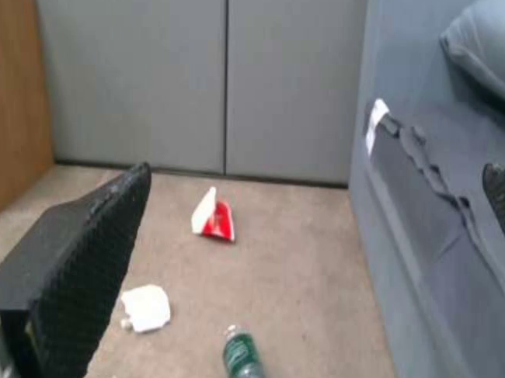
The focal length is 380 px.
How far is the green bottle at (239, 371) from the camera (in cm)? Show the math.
True span ≈ 5.9 cm
Edge pixels: (227, 375), (263, 366)
Span in pixels = √((263 − 227)² + (375 − 366)²) = 37 px
Distance = focal length × true span / span in pixels = 380 × 5.9 / 37 = 60.6 cm
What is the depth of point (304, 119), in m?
1.190
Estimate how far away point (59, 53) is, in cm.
116.9
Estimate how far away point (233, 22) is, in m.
1.111
